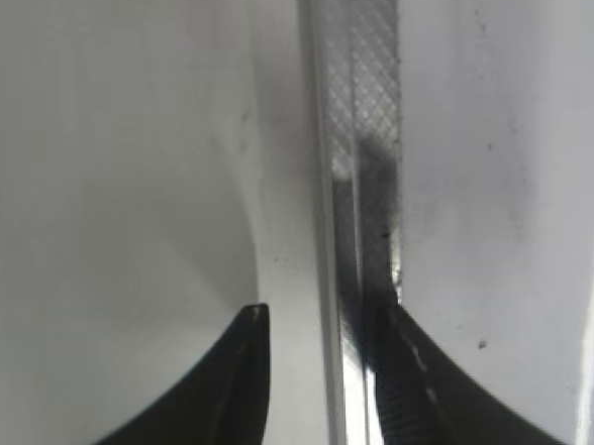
Based on this photo, what's the distance between pixel (478, 47) and pixel (266, 36)? Give it in centimetres. -> The estimated distance from pixel (266, 36) to pixel (478, 47) is 4.9 centimetres.
What depth would a depth sensor at the camera report for pixel (191, 2)? Give it in centimetres. -> Pixel (191, 2) is at a depth of 10.8 centimetres.
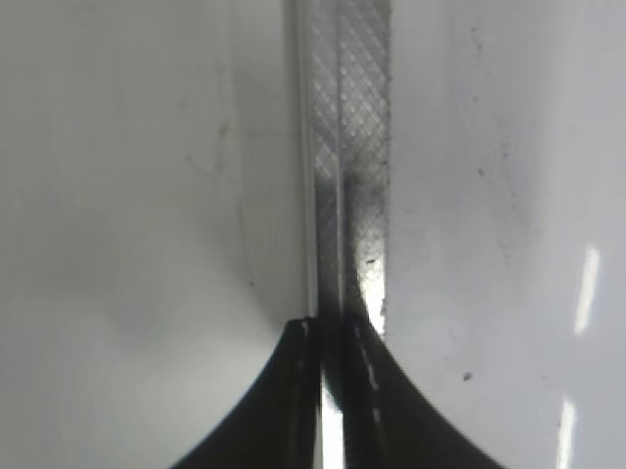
Based on this photo, what's the distance between pixel (74, 353) and pixel (127, 155)? Give it in centimetres. -> The estimated distance from pixel (127, 155) to pixel (74, 353) is 5.0 centimetres.
What depth would a depth sensor at the camera report for pixel (127, 155)? Give it in centimetres. -> Pixel (127, 155) is at a depth of 11.1 centimetres.
